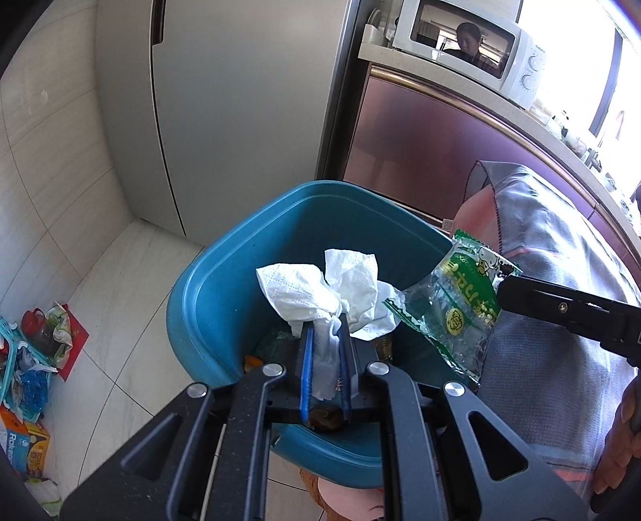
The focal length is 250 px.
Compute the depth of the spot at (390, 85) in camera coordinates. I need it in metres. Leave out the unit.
0.404

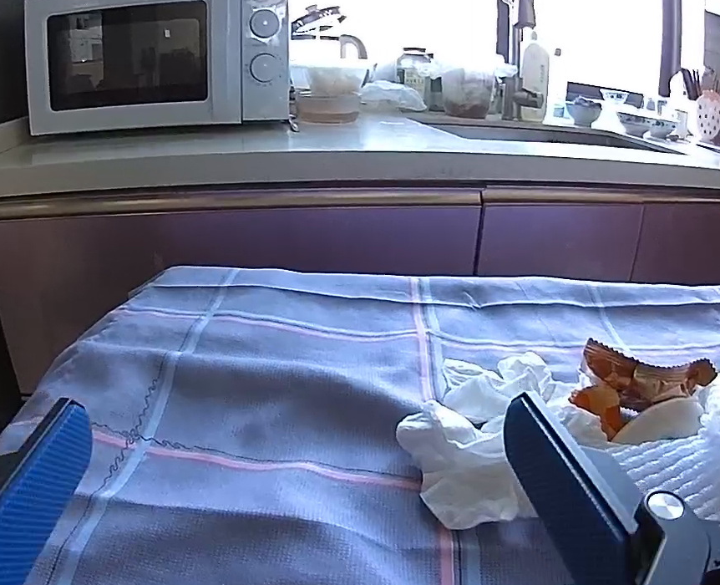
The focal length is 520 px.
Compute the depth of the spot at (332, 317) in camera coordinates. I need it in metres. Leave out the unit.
0.393

